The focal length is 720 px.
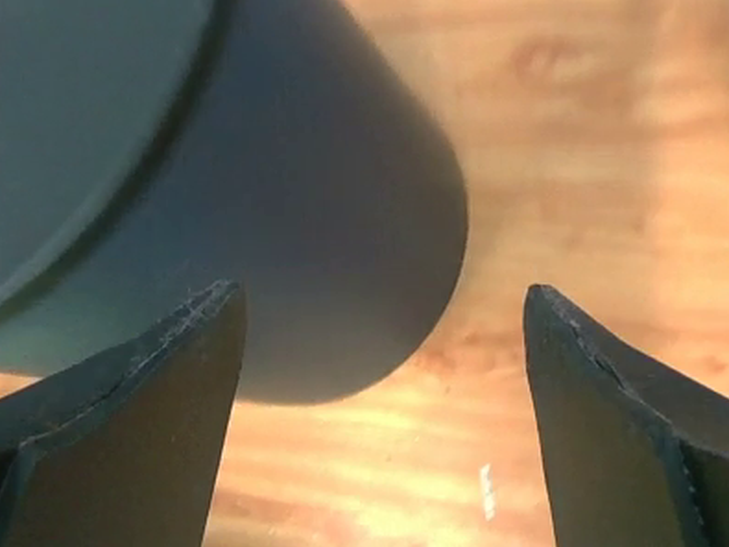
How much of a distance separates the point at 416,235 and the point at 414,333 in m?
0.069

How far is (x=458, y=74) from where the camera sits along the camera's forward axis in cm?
45.6

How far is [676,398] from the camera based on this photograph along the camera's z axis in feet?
0.288

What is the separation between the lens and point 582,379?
0.329ft

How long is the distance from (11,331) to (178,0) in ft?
0.357

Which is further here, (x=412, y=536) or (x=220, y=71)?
(x=412, y=536)

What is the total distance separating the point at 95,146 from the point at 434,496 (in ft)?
0.892

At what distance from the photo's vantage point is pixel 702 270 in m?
0.365

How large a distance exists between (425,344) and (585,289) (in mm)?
97

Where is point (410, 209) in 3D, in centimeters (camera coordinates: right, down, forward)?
(2.3, -3.1, 35.1)

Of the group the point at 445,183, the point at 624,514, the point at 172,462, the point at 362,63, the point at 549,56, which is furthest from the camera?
the point at 549,56

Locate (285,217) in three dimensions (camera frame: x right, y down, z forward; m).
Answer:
(-0.029, -0.021, 0.268)

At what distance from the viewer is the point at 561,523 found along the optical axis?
117 mm

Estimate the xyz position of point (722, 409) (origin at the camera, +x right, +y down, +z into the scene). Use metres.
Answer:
(0.042, 0.016, 0.084)

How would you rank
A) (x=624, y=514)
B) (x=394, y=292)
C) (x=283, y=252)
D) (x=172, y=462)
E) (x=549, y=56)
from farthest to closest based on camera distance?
(x=549, y=56)
(x=394, y=292)
(x=283, y=252)
(x=172, y=462)
(x=624, y=514)

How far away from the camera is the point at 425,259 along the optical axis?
1.239ft

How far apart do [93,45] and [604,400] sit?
0.195 metres

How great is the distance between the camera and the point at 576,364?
0.341 ft

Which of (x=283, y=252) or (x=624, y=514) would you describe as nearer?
(x=624, y=514)

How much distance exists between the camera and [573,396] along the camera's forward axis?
10.6 centimetres

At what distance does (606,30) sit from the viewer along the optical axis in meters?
0.419

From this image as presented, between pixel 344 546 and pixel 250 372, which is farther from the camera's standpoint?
pixel 344 546

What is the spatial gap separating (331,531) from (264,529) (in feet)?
0.143
